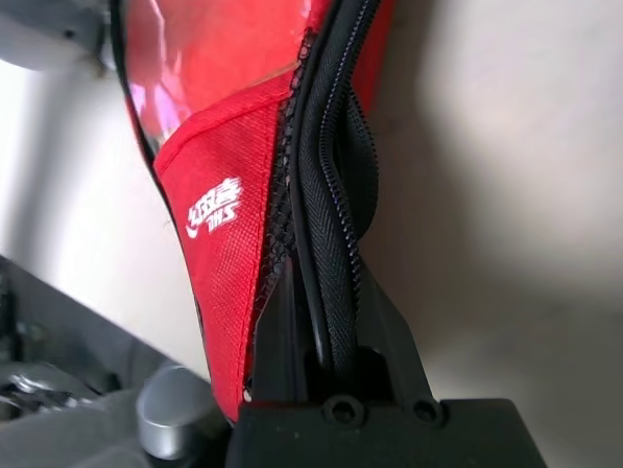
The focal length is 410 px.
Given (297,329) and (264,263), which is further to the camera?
(264,263)

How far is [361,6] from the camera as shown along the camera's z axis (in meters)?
0.117

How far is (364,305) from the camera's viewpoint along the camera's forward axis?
0.099 meters

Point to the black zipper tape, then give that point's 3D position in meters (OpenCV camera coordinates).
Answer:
[332,186], at (0.005, -0.012, 0.104)

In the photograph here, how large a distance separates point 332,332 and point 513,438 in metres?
0.041

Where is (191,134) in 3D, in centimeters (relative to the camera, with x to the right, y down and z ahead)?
(-4.4, -3.6, 14.9)

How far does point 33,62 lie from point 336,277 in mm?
262

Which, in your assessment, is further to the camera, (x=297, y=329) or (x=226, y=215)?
(x=226, y=215)

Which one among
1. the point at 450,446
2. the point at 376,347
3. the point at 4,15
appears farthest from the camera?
the point at 4,15

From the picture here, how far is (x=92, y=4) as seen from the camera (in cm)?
24.0

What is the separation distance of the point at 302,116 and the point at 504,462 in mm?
89

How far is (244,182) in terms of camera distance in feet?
0.435

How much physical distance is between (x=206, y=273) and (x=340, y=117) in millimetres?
71

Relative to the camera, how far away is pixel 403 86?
16.1 cm

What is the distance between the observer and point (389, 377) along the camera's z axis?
0.083 m

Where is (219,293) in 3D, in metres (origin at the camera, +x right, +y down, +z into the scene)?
(-0.031, 0.020, 0.140)

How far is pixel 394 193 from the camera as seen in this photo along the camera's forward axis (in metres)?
0.166

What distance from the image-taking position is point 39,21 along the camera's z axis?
22.8 cm
